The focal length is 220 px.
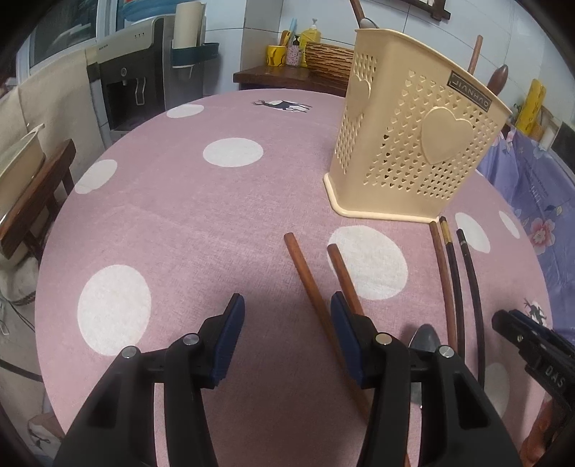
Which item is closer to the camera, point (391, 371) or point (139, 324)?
point (391, 371)

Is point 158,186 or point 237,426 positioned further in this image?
point 158,186

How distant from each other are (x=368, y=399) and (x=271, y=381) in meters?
0.060

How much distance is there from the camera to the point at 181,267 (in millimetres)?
140

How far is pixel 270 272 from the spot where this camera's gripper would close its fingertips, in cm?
2.4

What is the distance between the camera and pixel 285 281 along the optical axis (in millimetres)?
145

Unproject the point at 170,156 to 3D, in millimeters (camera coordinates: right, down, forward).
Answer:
(-138, -100, 220)

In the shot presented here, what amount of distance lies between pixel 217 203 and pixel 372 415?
0.180m

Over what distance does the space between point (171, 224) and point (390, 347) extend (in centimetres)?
17.0

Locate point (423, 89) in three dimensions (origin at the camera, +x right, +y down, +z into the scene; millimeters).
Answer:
(85, -95, 93)

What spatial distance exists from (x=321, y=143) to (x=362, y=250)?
0.174 m

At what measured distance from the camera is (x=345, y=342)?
85 mm

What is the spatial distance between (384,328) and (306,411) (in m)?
0.075

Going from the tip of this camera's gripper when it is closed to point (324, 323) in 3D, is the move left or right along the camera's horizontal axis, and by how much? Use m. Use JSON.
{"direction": "right", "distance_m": 0.023}

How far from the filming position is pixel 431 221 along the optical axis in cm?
20.2

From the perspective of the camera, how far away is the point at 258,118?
0.307 meters

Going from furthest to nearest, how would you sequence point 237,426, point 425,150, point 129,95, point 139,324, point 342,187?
1. point 129,95
2. point 342,187
3. point 425,150
4. point 139,324
5. point 237,426

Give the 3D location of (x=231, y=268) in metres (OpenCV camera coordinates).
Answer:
(-0.038, 0.019, 0.145)

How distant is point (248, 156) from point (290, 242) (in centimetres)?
12.6

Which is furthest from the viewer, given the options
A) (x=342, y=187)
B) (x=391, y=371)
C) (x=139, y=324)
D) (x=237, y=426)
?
(x=342, y=187)

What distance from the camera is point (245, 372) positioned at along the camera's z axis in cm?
10.6

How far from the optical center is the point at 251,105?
0.345 m

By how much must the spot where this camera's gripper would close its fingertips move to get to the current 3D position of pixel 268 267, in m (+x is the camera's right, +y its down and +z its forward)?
(-0.013, -0.017, 0.020)

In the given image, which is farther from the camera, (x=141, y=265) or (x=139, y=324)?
(x=141, y=265)

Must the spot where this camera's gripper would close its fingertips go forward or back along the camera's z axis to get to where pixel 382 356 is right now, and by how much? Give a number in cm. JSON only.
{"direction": "back", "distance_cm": 6.4}

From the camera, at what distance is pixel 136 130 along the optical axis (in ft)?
0.866

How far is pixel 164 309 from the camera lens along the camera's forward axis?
12.0 centimetres
